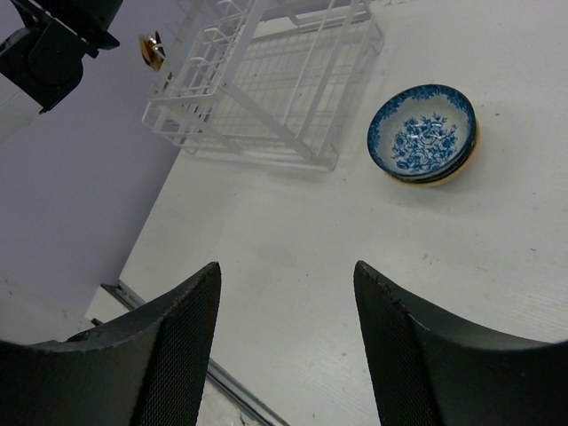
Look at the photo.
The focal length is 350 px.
The approach-axis offset between the TCP and the metal strip near (249,404) is 0.030 metres.
Aligning the TCP with the top bowl near (421,132) requires a shift to the right.
Aligning the TCP with the metal strip near (249,404) requires a shift to the left.
